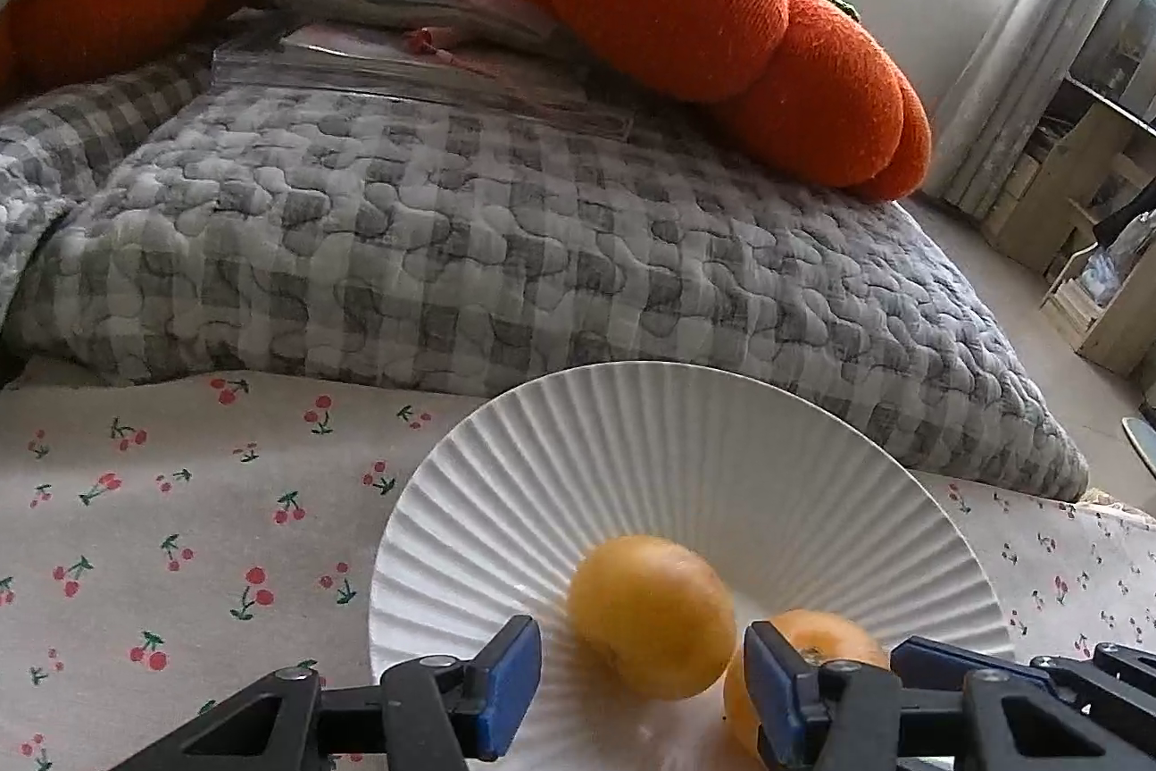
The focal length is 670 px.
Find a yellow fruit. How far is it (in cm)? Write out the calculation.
Position in the image: (650, 605)
Edges: (591, 550), (720, 675)
Apparent size = √((720 − 591)² + (675 − 550)²) = 180 px
Physical size ≈ 5.0 cm
Depth = focal length × physical size ÷ apparent size = 670 × 5.0 ÷ 180 = 18.6 cm
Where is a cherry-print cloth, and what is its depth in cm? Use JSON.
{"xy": [149, 548], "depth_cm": 17.7}
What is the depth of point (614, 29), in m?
0.278
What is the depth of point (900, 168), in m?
0.387
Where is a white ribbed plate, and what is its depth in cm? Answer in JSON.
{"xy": [724, 464], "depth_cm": 24.8}
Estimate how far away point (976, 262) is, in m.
1.816
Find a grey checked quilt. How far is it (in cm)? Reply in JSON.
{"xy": [322, 234], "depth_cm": 22.0}
